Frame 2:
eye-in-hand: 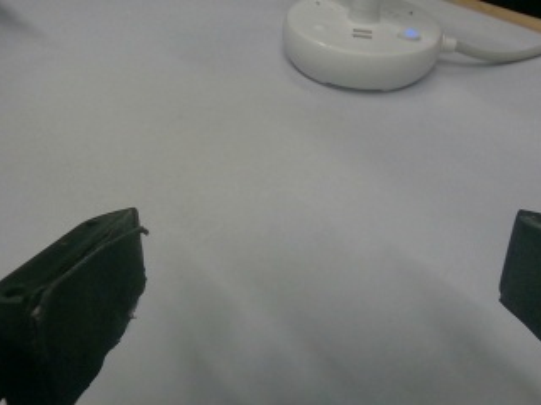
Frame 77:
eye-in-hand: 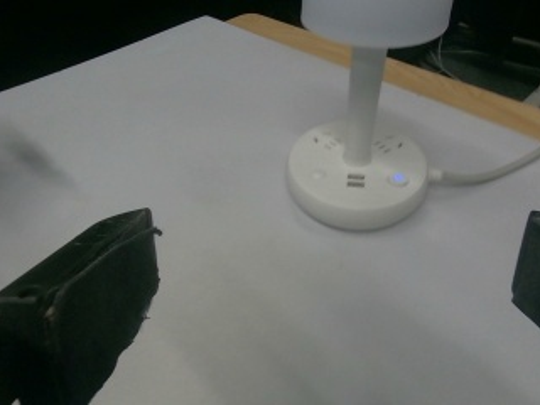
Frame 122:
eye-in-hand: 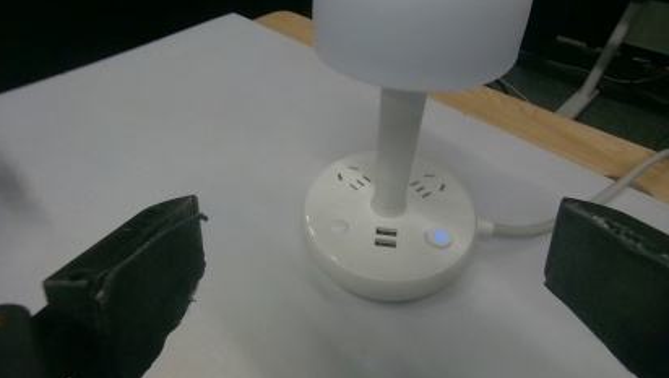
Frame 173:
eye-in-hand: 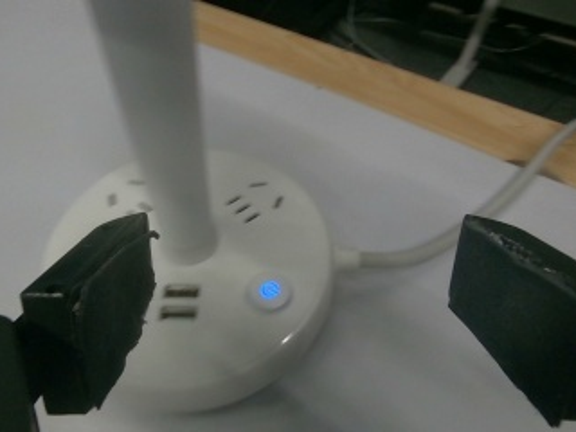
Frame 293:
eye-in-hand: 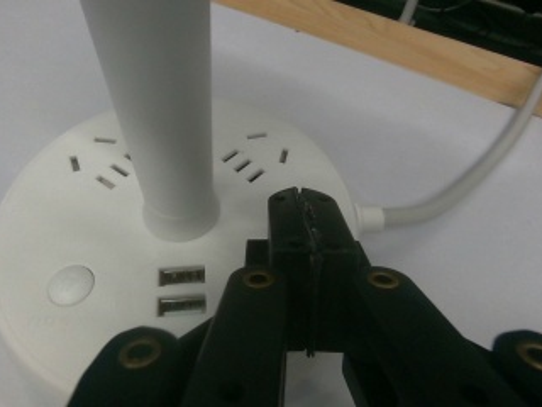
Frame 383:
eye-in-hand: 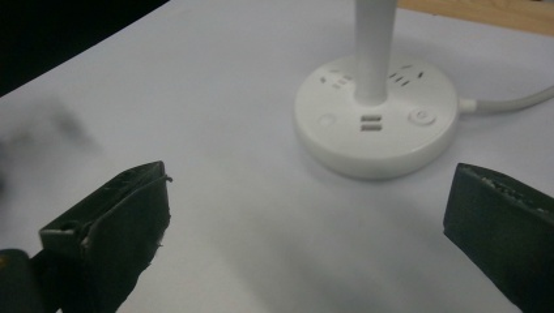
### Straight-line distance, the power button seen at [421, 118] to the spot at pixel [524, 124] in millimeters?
85 mm.

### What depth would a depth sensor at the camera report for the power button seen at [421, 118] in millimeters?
187 mm.

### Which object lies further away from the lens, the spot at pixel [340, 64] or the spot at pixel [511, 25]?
The spot at pixel [511, 25].

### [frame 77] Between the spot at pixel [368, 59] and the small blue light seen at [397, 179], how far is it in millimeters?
94 mm.

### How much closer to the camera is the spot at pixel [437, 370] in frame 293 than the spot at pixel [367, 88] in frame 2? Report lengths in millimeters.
200 mm.

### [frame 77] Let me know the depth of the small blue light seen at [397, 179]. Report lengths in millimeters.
278 mm.

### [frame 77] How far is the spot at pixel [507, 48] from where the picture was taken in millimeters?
1743 mm.

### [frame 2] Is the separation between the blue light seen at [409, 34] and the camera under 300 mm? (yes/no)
Yes.

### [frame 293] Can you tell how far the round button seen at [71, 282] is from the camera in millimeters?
100 mm.

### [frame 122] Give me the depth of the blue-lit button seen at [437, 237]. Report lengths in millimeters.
216 mm.

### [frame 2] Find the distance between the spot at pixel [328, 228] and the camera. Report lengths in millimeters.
177 mm.

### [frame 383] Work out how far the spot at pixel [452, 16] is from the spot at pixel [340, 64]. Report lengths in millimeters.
203 mm.

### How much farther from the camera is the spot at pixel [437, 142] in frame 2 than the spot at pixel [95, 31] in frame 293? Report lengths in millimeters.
158 mm.

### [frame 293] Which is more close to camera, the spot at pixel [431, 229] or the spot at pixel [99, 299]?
The spot at pixel [99, 299].

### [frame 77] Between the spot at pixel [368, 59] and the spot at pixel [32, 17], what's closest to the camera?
The spot at pixel [368, 59].

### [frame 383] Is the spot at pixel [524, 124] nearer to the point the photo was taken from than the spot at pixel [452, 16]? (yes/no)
Yes.

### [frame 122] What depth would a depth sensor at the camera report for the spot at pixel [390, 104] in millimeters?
175 mm.

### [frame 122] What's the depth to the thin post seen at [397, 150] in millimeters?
193 mm.

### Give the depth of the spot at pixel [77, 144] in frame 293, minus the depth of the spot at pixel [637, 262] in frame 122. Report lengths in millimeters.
61 mm.

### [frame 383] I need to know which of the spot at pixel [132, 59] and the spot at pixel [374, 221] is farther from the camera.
The spot at pixel [132, 59].

